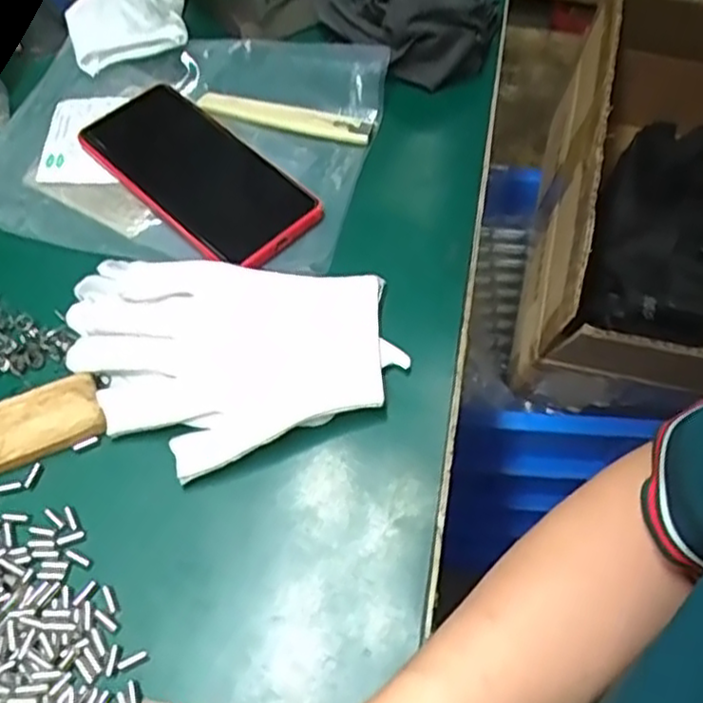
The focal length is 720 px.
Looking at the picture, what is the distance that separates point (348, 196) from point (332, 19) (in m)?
0.15

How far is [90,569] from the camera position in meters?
0.34

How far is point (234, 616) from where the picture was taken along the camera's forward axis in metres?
0.33

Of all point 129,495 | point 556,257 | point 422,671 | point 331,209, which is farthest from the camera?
point 556,257

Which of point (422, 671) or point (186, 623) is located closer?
point (422, 671)

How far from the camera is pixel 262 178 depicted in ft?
1.50

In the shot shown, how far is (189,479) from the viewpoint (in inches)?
13.96

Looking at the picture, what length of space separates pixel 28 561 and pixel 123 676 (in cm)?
7.3

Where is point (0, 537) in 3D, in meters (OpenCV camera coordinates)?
(-0.171, 0.090, 0.349)

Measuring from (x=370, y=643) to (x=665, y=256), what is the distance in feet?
1.64

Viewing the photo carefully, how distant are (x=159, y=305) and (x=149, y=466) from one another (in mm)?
95

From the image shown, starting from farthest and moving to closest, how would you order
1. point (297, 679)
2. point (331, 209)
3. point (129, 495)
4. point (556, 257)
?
point (556, 257)
point (331, 209)
point (129, 495)
point (297, 679)

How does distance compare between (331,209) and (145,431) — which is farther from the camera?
(331,209)

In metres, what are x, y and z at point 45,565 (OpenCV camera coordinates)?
(-0.146, 0.102, 0.342)

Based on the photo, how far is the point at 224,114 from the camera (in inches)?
19.15

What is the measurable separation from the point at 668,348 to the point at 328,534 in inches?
10.91

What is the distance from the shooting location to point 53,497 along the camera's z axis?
1.182 feet

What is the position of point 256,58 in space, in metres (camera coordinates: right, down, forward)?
(-0.066, -0.204, 0.500)

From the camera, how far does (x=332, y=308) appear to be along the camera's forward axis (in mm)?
398

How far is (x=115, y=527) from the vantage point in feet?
1.16

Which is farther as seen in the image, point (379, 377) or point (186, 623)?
point (379, 377)

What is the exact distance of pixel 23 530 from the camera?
351mm

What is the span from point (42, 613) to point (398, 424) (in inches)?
7.47
